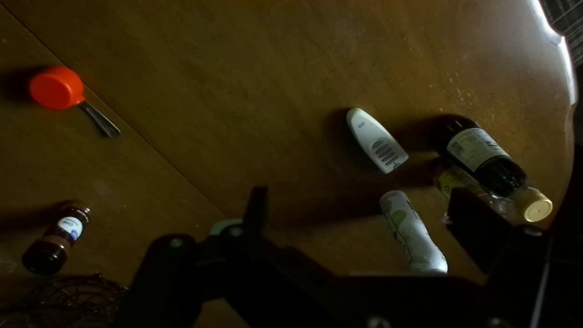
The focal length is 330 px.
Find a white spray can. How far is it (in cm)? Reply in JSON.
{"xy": [412, 232], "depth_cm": 52.5}
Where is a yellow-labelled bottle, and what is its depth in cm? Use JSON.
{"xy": [448, 179], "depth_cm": 53.9}
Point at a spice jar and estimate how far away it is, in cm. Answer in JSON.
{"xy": [57, 239], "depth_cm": 48.0}
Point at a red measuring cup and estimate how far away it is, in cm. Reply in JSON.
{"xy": [57, 88], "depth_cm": 42.9}
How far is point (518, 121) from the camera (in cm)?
56.6
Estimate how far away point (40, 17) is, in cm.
42.3
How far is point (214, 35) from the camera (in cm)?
45.2
